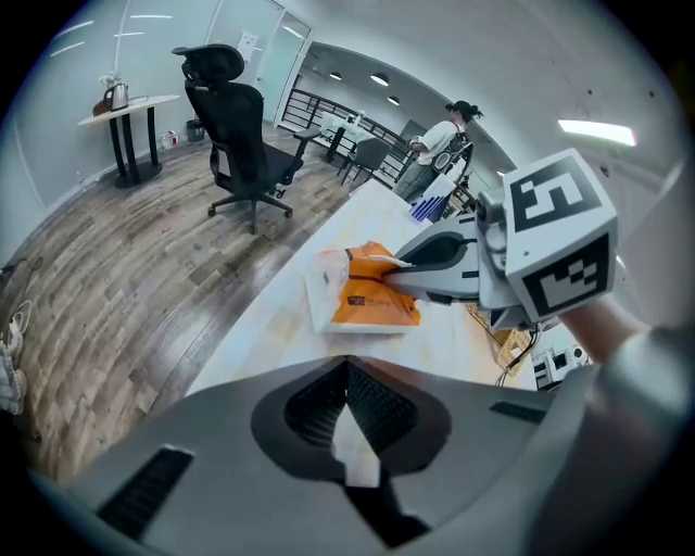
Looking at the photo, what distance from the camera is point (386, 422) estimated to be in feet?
0.21

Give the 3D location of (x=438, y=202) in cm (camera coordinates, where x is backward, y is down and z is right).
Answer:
(-46.6, -24.2, 29.7)

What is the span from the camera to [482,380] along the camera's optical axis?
0.867 feet

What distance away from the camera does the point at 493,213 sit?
0.303 feet

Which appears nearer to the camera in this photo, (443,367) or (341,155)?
(443,367)

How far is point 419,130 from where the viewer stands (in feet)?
9.50

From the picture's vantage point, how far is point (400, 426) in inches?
2.23

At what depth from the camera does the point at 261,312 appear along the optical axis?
16.0 cm

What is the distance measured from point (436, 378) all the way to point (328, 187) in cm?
233.9

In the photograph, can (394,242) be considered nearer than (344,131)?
Yes

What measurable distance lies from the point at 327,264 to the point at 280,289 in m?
0.07

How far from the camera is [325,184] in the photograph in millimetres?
2033

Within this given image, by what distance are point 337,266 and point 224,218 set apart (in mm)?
1373

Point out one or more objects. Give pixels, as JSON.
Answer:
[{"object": "white tissue scrap", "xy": [354, 447]}]

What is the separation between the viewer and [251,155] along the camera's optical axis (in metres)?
0.65

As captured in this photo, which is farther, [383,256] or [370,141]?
[370,141]

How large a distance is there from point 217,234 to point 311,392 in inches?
51.86

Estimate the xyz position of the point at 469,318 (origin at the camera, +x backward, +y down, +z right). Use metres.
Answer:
(-0.369, 0.110, 0.326)
